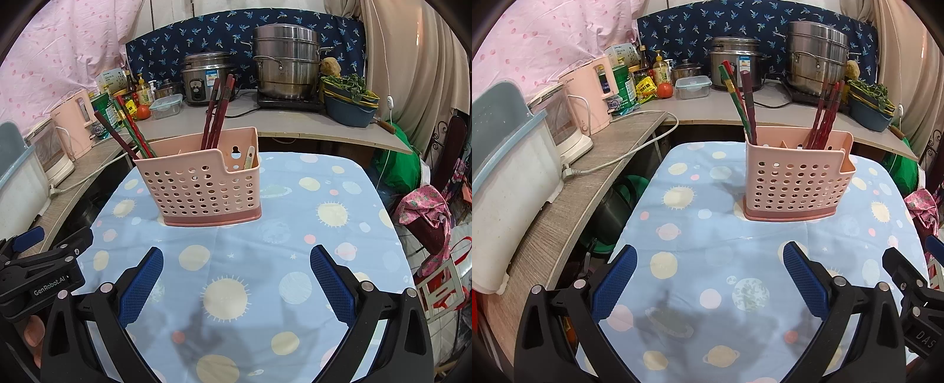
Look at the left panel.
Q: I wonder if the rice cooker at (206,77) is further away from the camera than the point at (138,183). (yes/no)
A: yes
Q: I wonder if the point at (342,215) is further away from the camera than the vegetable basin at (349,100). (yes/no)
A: no
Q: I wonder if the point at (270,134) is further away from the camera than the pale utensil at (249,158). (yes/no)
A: yes
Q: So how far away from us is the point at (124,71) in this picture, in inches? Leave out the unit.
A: 31.9
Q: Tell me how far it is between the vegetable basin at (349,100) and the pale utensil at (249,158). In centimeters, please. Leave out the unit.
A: 47.9
